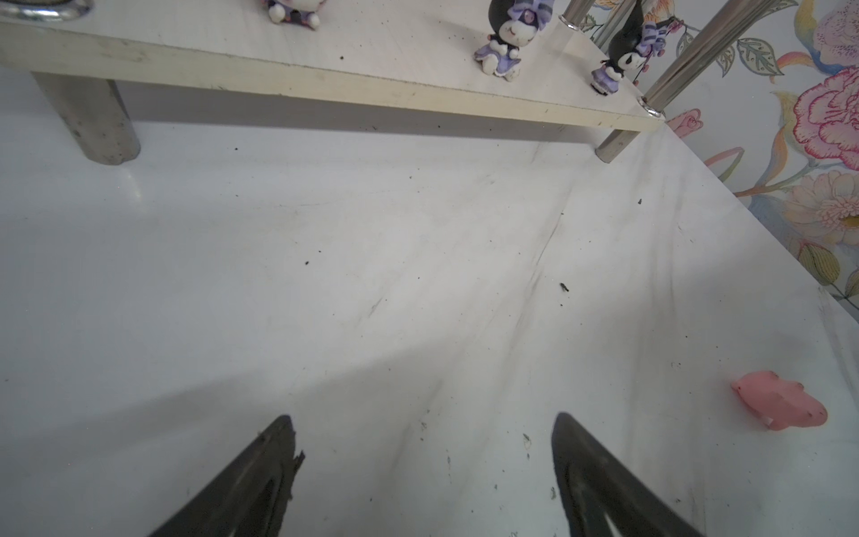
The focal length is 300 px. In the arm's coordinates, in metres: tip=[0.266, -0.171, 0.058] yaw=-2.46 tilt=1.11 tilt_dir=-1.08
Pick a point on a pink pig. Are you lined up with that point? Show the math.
Pink pig: at (776, 399)
Going straight down, the gripper lands at: (380, 450)
Offset right in the image ≈ 0.296 m
Offset up in the image ≈ 0.034 m
Image right, in the arm's axes = (cos(yaw), sin(yaw)) = (cos(-2.46), sin(-2.46)) = (-0.777, -0.630)
Image up, in the arm's axes = (-sin(yaw), cos(yaw)) = (0.630, -0.777)
Move = offset right * image right + offset up * image up = 0.296 * (-0.777, -0.630) + 0.034 * (0.630, -0.777) = (-0.209, -0.213) m
New position = tip + move = (0.266, -0.171) + (-0.209, -0.213) = (0.057, -0.384) m
Length of the move = sqrt((-0.209)^2 + (-0.213)^2) = 0.298 m
Lined up (within 0.02 m)? 0.298 >= 0.02, so no
